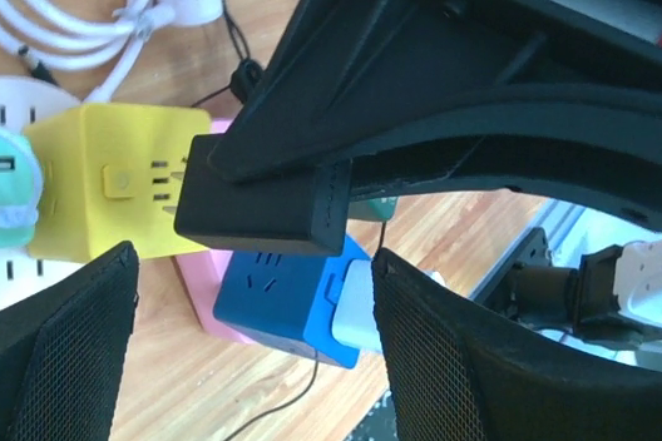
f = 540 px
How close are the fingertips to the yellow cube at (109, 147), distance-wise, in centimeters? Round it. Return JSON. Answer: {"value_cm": 8}
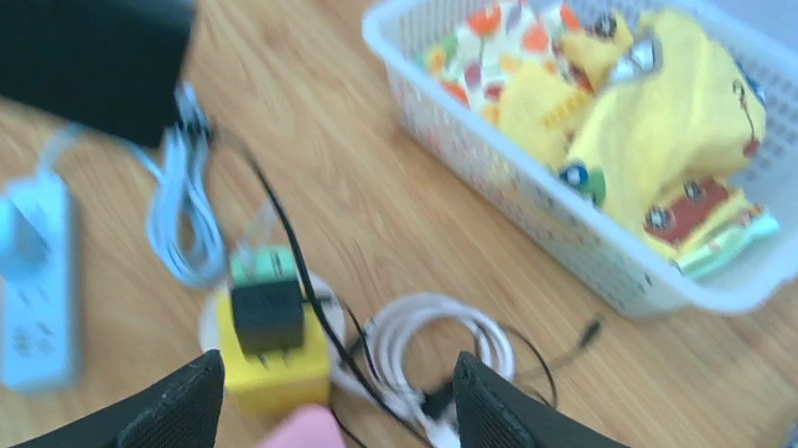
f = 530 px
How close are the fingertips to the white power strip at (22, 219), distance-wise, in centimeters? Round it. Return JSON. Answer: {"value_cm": 33}
